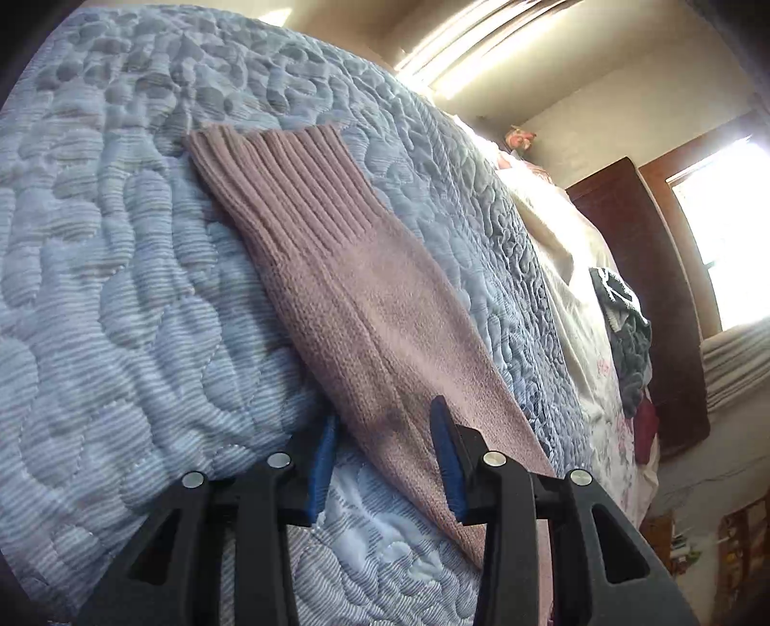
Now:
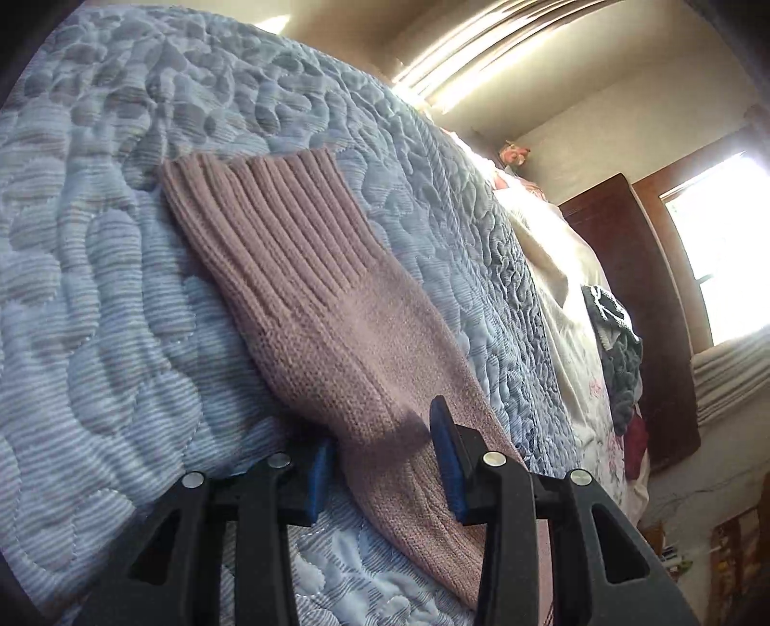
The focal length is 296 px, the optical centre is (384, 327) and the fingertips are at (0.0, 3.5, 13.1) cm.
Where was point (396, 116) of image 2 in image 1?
[397, 98]
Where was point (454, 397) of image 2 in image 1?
[457, 347]
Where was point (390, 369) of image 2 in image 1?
[391, 312]
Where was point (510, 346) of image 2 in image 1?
[511, 310]
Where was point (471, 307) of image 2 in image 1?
[471, 267]
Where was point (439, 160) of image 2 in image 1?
[438, 137]
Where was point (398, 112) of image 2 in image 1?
[398, 95]
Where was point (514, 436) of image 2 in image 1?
[518, 397]
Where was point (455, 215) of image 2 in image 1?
[456, 187]
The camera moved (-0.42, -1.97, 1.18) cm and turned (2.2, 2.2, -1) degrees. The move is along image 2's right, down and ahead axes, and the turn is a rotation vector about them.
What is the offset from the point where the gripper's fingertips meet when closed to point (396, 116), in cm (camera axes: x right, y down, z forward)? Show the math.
In image 1: (397, 98)
Lens distortion: too large to triangulate
Estimated depth ≈ 20.9 cm
Right of the camera ≈ 1.0 cm
Down from the camera ≈ -18.3 cm
From the fingertips = (right, down, depth) - fingertips = (1.0, -18.3, 20.9) - (0.0, 3.5, 13.1) = (1.0, -21.8, 7.8) cm
Between the fingers? no
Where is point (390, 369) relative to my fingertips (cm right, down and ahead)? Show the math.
In image 1: (391, 312)
Lens distortion: small
Without the rotation = (391, 312) rotated by (-2.2, -2.2, 1) degrees = (380, 323)
Parallax in y = 323 - 369 = -46 px
Pixels from centre = 323 - 327 = -4 px
Depth = (focal length * move down - pixels from centre * move ahead) / parallax = (296 * (-1.97) - (-4) * 1.18) / (-46) = (-583.12 - (-4.72)) / (-46) = -578.4 / (-46) = 12.6 cm
Right of the camera = (x - centre x) * depth / focal length = (390 - 384) * 12.6 / 296 = 0.3 cm
Down from the camera = (y - centre y) * depth / focal length = (369 - 327) * 12.6 / 296 = 1.8 cm
From the fingertips = (right, down, depth) - fingertips = (0.3, 1.8, 12.6) - (0.0, 3.5, 13.1) = (0.3, -1.7, -0.5) cm
Between the fingers? maybe
